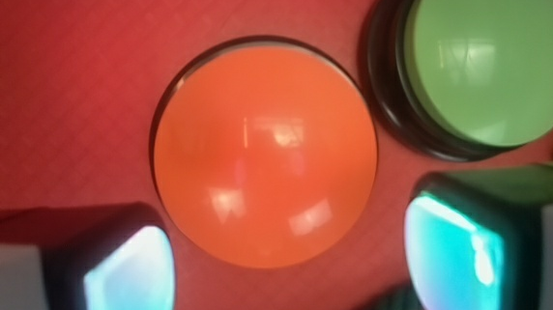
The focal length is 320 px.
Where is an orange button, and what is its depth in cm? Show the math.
Position in the image: (265, 145)
Opposite edges: (236, 264), (293, 44)
Apparent size = √((293 − 236)² + (264 − 44)²) = 227 px
Actual size ≈ 7.1 cm
Depth = focal length × actual size ÷ apparent size = 320 × 7.1 ÷ 227 = 10.0 cm
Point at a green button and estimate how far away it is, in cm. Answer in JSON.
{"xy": [493, 60], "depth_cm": 10.6}
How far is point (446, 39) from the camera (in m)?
0.10
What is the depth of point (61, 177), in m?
0.12
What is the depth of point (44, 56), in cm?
12.2
